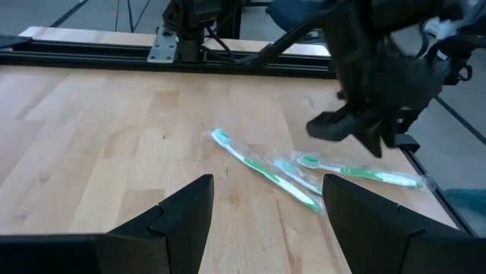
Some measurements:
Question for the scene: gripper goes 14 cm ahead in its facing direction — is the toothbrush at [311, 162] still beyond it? yep
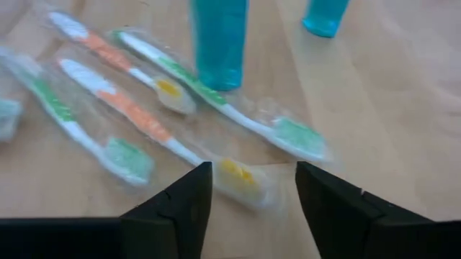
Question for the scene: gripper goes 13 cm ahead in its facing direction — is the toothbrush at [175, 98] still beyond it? nope
